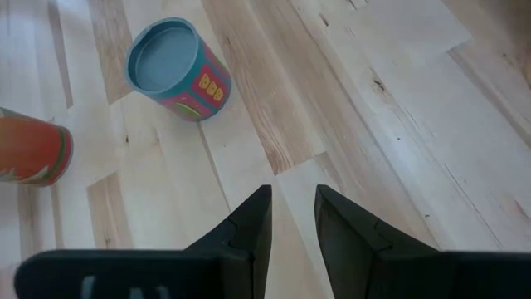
Input: What's the camera's distance to the orange can at (36, 141)?
Output: 9.7 inches
Input: I need to point straight at the small can at (176, 71). How much left/right, how much up/down?
Output: left: 3.1 inches / up: 1.6 inches
Input: how far is the orange can at (36, 141) off the gripper centerline, left or right?
Output: left: 8.9 inches
Input: How far must the jaws travel forward to reach the level of the small can at (176, 71)?
Output: 4.5 inches
